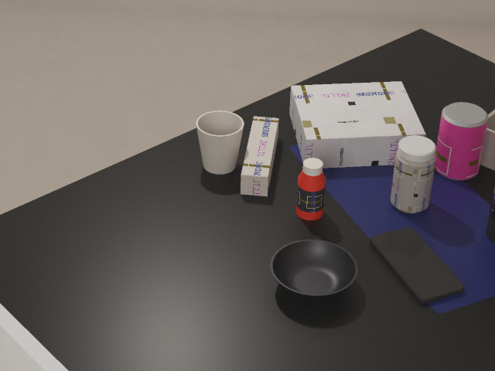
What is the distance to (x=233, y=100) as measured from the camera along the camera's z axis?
11.690 ft

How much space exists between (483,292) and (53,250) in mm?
628

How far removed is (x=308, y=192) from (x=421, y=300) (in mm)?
247

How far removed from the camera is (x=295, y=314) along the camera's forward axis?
1463 mm

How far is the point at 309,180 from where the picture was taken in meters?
1.60

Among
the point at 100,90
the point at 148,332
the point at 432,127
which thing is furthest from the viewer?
the point at 100,90

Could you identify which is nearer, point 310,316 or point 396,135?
point 310,316

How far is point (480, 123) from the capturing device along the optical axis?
167.4 cm

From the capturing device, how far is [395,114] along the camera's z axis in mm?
1786

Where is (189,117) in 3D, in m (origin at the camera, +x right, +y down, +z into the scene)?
(-0.192, -0.225, 3.474)

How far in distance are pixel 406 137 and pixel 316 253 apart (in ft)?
0.78

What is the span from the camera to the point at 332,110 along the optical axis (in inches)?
70.52

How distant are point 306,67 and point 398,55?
1.69m

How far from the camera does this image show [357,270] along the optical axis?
1543 mm

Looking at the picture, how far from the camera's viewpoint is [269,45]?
3.89 m

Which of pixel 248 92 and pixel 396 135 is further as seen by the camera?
pixel 248 92

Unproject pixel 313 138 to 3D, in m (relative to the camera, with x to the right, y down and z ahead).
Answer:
(0.107, -0.076, 1.718)
